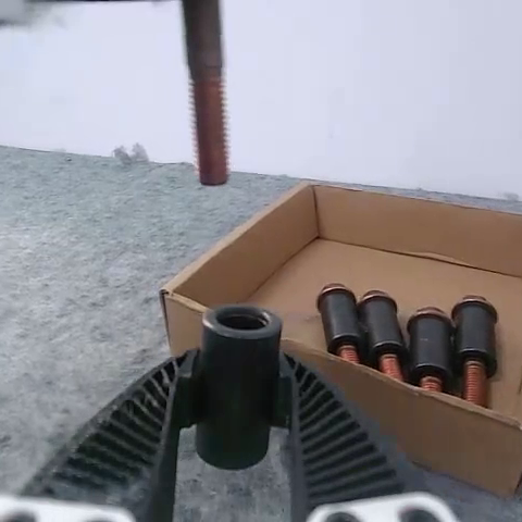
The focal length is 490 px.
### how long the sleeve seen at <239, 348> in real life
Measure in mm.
40

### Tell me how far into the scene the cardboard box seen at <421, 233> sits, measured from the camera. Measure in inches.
12.0

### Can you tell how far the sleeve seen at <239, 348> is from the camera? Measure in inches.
4.3

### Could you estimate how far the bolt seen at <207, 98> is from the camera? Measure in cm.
11.6

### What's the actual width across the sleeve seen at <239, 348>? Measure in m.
0.019

